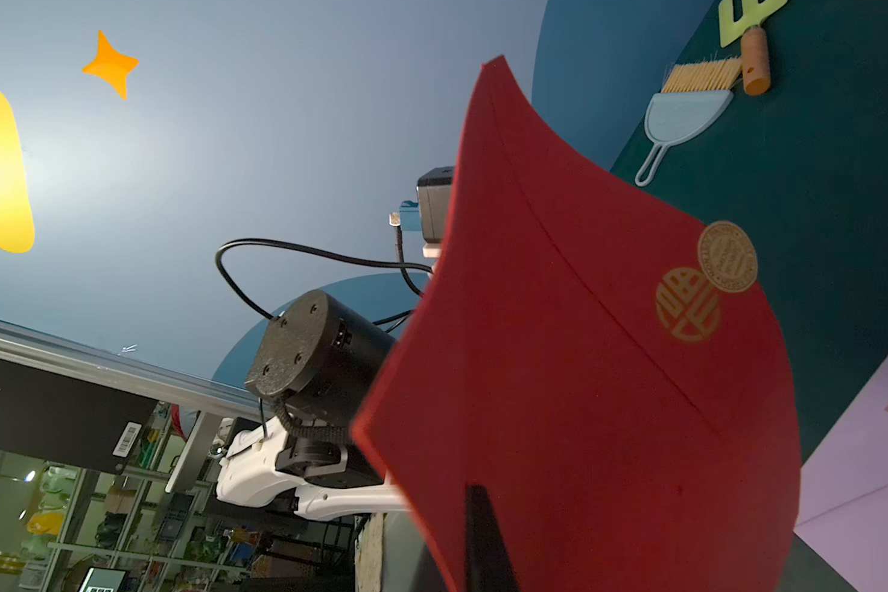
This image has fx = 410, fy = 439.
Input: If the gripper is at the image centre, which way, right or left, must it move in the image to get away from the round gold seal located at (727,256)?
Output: Left.
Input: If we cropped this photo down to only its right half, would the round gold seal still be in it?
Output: Yes.
